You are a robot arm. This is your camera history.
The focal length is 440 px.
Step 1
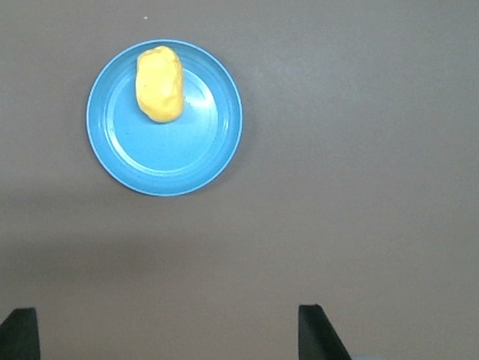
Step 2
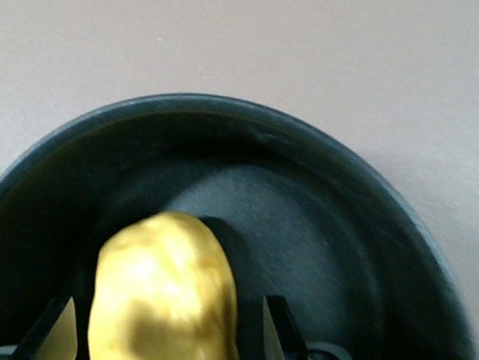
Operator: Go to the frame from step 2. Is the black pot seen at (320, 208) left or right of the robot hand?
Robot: right
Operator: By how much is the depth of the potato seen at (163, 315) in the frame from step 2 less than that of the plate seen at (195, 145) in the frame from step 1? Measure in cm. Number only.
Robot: 41.1
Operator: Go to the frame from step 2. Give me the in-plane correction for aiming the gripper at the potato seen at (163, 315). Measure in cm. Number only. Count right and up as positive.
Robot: -0.2, -0.4
